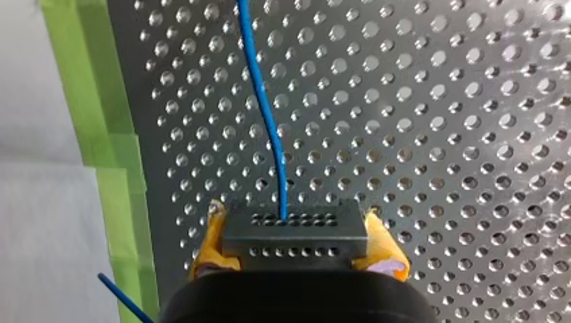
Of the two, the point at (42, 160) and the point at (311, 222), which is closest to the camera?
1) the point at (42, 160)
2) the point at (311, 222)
2) the point at (311, 222)
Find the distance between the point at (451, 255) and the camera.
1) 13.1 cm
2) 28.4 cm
2) 28.4 cm
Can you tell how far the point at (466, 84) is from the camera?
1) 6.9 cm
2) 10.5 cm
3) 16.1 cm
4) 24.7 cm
4) 24.7 cm
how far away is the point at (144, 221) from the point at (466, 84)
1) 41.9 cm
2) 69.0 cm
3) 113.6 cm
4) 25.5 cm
4) 25.5 cm
